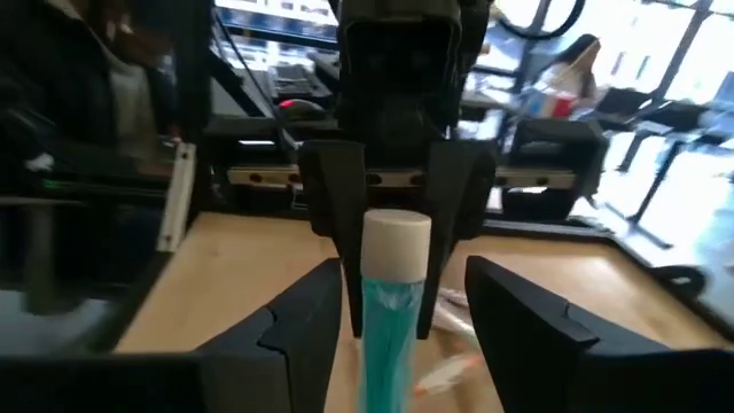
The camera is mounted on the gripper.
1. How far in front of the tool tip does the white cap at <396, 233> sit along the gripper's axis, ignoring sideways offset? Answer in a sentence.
Depth-wise, along the approach, the white cap at <396, 233> lies in front of the fingers by 0.2in.
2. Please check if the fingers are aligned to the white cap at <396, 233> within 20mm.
Yep
